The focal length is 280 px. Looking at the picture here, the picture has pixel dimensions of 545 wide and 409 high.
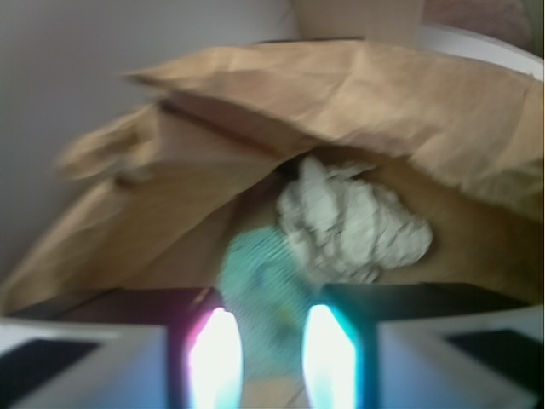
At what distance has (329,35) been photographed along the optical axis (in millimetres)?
172

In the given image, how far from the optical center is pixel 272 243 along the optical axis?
0.422 ft

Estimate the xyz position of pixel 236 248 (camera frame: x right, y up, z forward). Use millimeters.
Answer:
(-11, -19, 133)

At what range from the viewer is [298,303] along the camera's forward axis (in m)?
0.126

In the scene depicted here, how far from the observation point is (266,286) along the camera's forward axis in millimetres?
130

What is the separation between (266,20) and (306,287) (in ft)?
0.494

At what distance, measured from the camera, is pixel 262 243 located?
129 millimetres

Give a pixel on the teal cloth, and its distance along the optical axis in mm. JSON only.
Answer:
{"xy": [264, 285], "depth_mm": 130}

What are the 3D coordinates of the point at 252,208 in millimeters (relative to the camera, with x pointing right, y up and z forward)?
(-4, 0, 158)

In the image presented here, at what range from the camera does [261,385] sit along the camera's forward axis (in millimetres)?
142

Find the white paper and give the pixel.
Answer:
(352, 222)

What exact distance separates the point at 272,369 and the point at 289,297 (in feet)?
0.118

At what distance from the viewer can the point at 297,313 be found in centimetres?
12.6

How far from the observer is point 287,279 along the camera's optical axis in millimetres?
128
